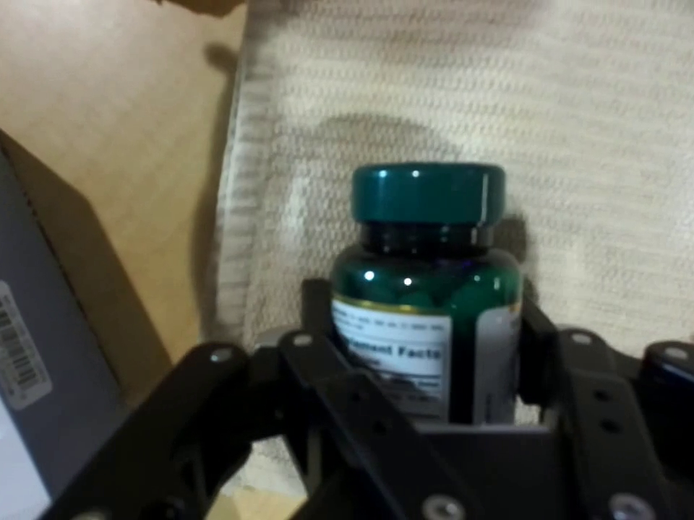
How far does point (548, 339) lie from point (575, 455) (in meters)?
0.051

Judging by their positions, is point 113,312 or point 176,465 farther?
point 113,312

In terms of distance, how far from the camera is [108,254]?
6.68 inches

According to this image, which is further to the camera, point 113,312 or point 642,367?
point 113,312

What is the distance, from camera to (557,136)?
0.166 m

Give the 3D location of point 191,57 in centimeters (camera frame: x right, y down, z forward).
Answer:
(-4.8, -6.3, 16.2)

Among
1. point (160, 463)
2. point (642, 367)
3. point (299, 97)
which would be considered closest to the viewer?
point (160, 463)

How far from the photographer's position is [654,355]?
0.402 ft

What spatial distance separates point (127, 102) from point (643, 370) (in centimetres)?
16.0

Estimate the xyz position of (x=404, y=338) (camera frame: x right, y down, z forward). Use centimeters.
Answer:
(1.3, 1.8, 12.5)

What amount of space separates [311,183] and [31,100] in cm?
9.2

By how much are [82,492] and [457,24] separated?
0.151m

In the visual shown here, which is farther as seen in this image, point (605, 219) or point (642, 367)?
point (605, 219)

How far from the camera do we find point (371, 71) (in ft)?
0.527

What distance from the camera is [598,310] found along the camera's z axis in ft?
0.574

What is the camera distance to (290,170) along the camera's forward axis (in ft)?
0.541

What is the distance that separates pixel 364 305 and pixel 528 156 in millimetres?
77

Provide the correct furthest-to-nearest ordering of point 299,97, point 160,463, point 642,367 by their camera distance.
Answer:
point 299,97 > point 642,367 > point 160,463

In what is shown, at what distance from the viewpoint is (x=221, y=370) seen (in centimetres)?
10.9

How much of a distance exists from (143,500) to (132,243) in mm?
109

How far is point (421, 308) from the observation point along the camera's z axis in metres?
0.124

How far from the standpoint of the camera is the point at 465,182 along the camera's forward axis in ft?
0.411

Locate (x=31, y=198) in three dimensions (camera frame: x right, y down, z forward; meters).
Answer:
(-0.102, -0.020, 0.166)
